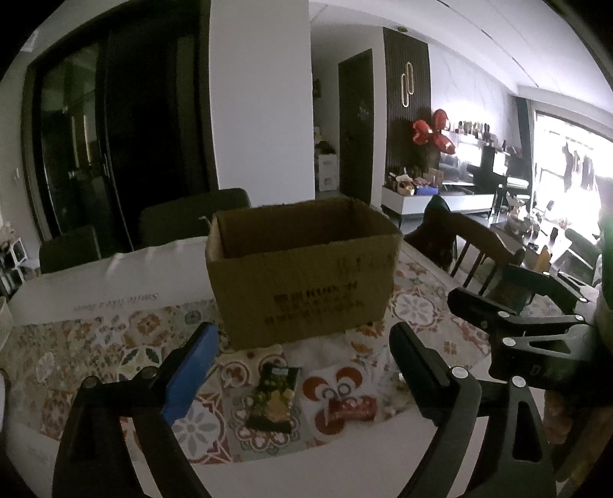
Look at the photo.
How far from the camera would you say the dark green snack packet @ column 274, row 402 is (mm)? That's 228 millimeters.
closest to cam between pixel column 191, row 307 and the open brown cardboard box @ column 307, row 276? The closer one is the open brown cardboard box @ column 307, row 276.
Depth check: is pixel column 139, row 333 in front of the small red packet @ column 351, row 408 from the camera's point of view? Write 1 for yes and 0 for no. 0
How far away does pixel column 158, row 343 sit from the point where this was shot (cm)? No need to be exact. Roughly 31 centimeters from the viewpoint.
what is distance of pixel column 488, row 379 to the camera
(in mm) Close to 221 millimeters.
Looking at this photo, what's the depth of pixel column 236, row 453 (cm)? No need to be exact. Close to 18 centimeters.
